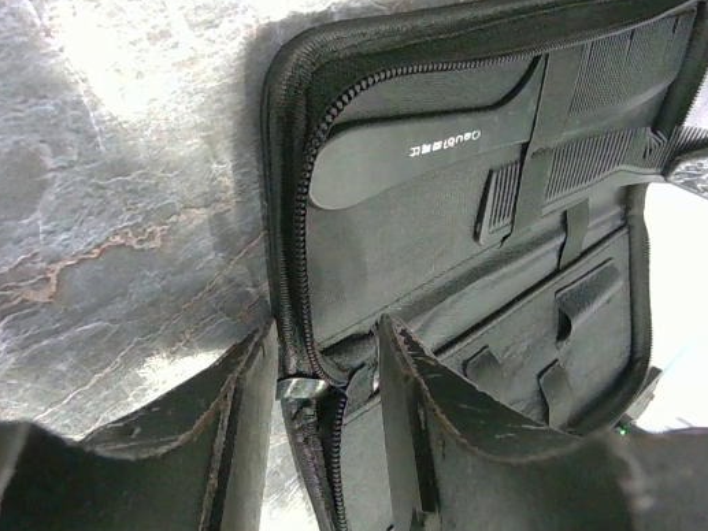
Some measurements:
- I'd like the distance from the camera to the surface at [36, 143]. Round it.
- roughly 0.09 metres
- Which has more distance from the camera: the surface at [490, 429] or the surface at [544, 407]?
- the surface at [544, 407]
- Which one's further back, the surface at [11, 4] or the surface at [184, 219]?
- the surface at [184, 219]
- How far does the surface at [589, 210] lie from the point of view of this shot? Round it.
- roughly 0.24 metres
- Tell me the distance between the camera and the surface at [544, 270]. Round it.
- roughly 0.24 metres
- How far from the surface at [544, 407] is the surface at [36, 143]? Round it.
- roughly 0.24 metres
